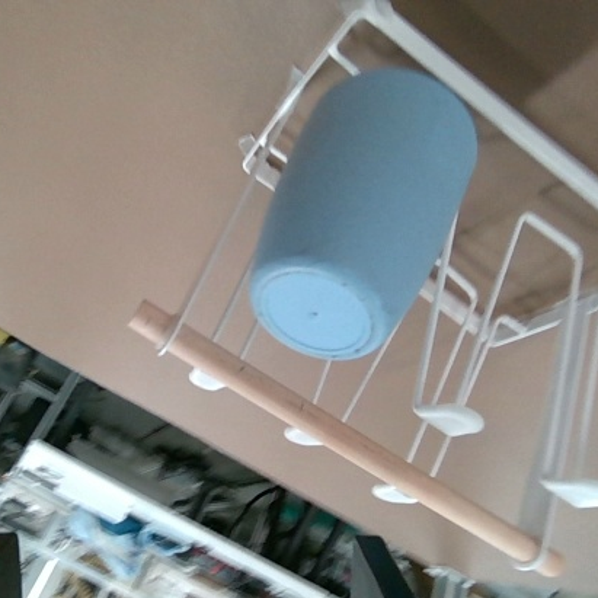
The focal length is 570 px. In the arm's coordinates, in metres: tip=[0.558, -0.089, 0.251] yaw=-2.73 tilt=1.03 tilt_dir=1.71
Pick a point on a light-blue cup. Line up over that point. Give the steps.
Light-blue cup: at (363, 220)
Spot straight below the gripper: (299, 314)
Gap right in the image: about 0.010 m
Gap up in the image: about 0.030 m
Image right, in the arm's axes = (cos(yaw), sin(yaw)) = (cos(-2.73), sin(-2.73)) = (-0.916, -0.400)
Image up, in the arm's axes = (-sin(yaw), cos(yaw)) = (0.400, -0.916)
Move = gap right * image right + gap up * image up = 0.010 * (-0.916, -0.400) + 0.030 * (0.400, -0.916) = (0.003, -0.031) m
Target = tip + move = (0.558, -0.089) + (0.003, -0.031) = (0.561, -0.120) m
Distance to move = sqrt(0.003^2 + (-0.031)^2) = 0.031 m
Lined up already (within 0.02 m)? 0.031 >= 0.02, so no
